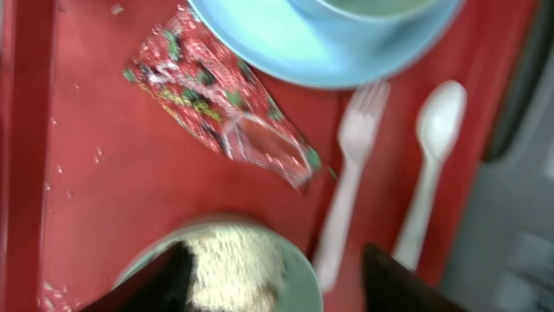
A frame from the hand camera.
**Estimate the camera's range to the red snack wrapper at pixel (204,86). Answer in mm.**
Roughly 171 mm.

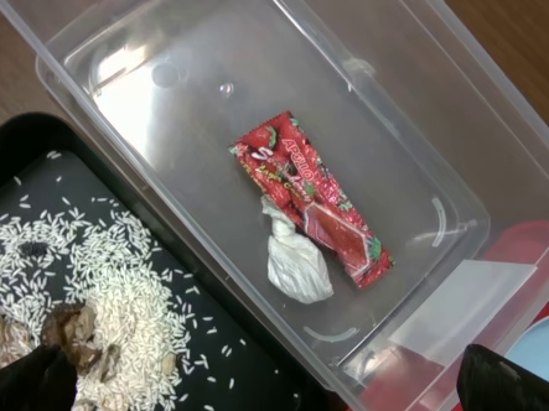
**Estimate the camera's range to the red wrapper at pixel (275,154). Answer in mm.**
Roughly 279 mm.

